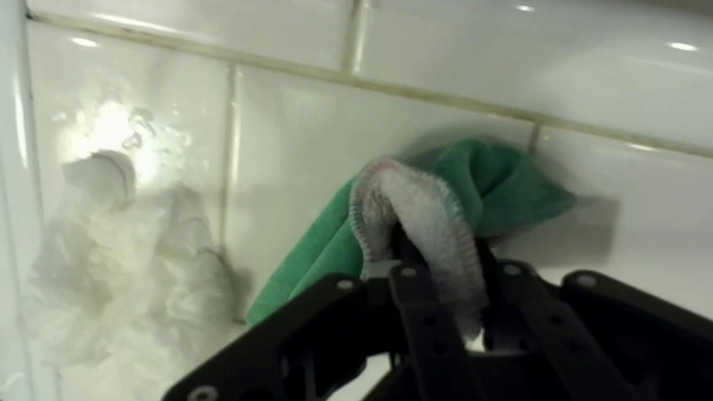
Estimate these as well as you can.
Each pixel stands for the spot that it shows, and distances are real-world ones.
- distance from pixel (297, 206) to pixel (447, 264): 7.2 cm
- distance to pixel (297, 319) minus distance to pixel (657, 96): -4.3 cm
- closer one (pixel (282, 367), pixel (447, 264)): pixel (282, 367)
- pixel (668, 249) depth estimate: 16.6 cm
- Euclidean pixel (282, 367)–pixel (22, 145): 16.9 cm
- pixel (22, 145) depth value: 18.9 cm
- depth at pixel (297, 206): 18.1 cm
